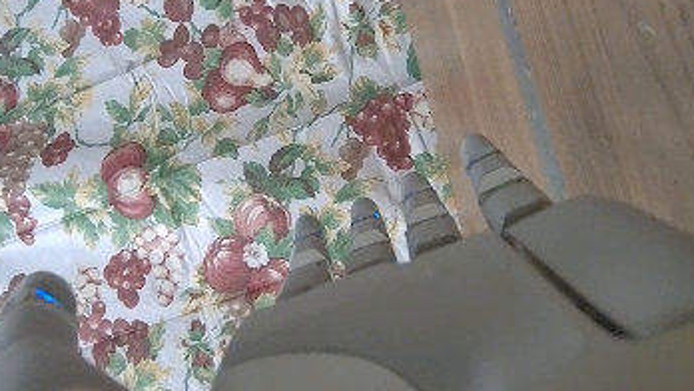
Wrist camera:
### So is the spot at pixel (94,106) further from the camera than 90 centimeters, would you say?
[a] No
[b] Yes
[a] No

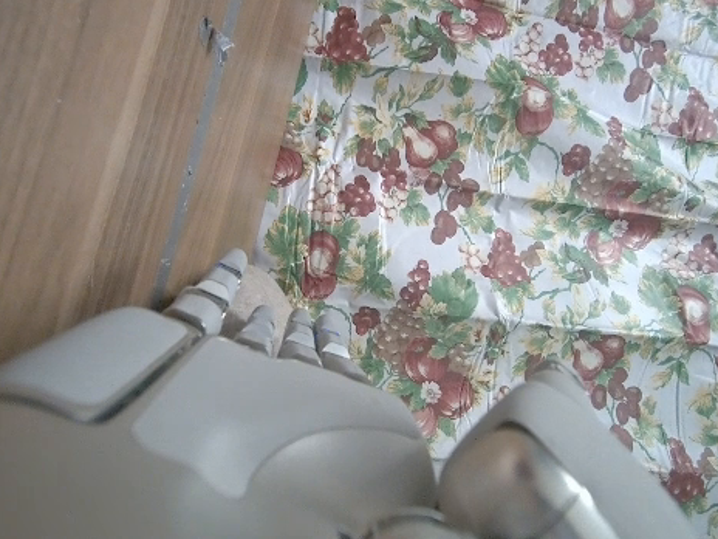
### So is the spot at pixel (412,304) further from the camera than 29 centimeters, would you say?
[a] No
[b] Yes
[b] Yes

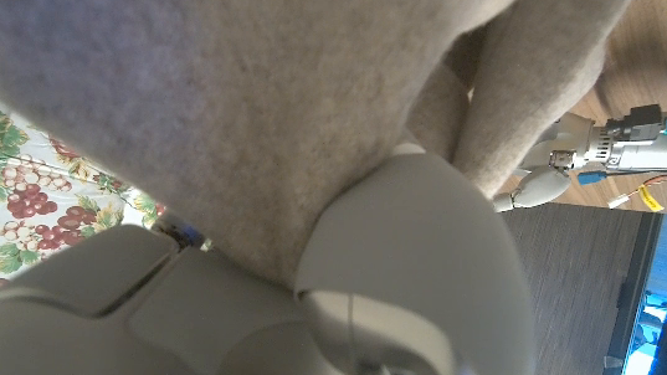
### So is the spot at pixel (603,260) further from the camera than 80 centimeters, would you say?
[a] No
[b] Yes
[b] Yes

